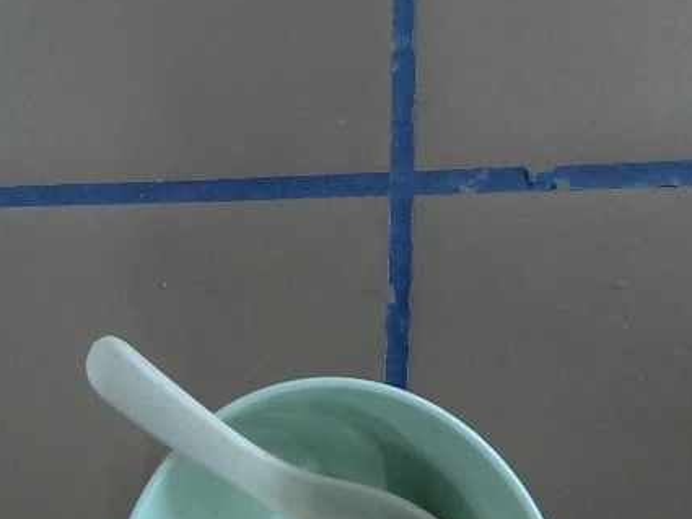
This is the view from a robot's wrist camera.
How far off is point 199,314 from whoever took this picture in centimeters? Leave out the unit.
=> 30.8
Work out whether point 212,178 or point 679,116 is the more distant one.
=> point 212,178
Say how far point 588,20 is from point 0,409. (Unit: centimeters) Leave out the unit.
=> 28.9
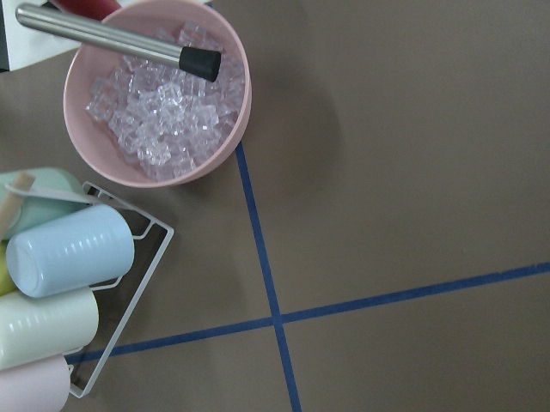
How far off is point 7,82 from whoever took this picture in centimeters? Leave out the unit.
=> 53.6
Work out whether point 83,263 or point 310,304 is the more distant one.
=> point 310,304
Say how far point 310,304 is from point 278,87. (Unit: centimeters) Leave out the unit.
=> 24.7
